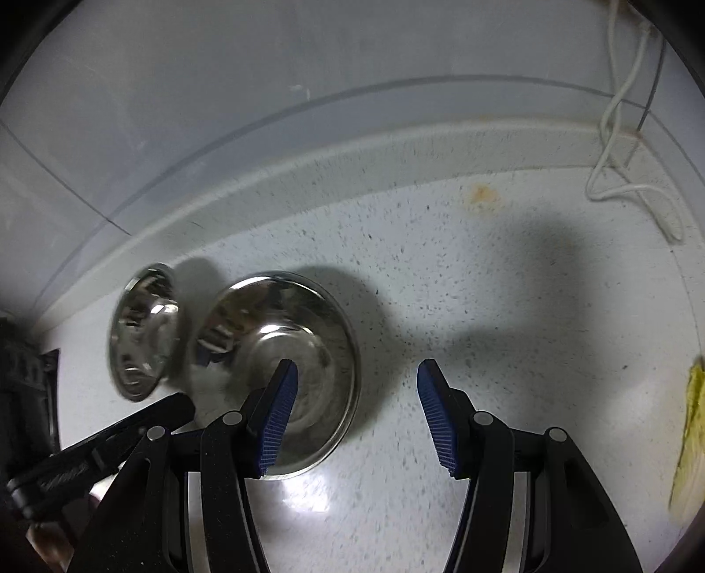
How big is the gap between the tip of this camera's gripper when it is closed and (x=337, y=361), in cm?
3.4

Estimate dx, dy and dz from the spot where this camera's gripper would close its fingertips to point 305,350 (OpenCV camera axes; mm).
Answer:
(-33, 0, 45)

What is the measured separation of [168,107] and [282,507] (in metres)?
0.303

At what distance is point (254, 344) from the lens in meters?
0.182

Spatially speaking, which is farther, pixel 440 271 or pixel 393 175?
pixel 393 175

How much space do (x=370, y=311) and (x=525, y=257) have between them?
0.120 m

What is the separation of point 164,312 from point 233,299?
101 mm

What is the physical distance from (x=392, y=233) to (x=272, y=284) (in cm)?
9.4

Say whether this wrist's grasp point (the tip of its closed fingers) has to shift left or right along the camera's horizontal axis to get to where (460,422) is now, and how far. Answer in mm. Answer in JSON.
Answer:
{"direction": "right", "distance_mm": 34}

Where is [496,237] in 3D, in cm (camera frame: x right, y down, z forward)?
(10.5, -4.3, 17.5)

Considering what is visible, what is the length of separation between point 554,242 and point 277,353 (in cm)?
22.3

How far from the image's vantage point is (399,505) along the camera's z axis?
128 millimetres

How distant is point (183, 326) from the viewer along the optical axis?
0.212m

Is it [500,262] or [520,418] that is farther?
[500,262]

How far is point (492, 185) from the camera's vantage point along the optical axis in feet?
0.626

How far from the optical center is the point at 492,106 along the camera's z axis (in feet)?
0.532

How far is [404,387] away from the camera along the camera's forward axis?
156mm

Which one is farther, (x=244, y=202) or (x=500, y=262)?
(x=244, y=202)

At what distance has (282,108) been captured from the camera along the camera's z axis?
0.160m

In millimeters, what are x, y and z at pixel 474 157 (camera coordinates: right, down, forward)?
(110, -125, 203)

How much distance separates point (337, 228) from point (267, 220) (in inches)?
2.84

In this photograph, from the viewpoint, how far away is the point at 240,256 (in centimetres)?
22.4

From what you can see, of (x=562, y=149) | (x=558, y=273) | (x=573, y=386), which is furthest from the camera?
(x=562, y=149)

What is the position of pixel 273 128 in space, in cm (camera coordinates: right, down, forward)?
(-6.3, -13.1, 17.6)

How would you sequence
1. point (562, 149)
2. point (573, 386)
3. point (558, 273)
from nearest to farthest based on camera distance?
point (573, 386), point (558, 273), point (562, 149)

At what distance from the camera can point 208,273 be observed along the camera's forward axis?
0.744 ft

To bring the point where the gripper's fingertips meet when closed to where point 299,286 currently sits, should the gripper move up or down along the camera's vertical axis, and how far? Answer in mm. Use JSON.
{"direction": "up", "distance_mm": 42}
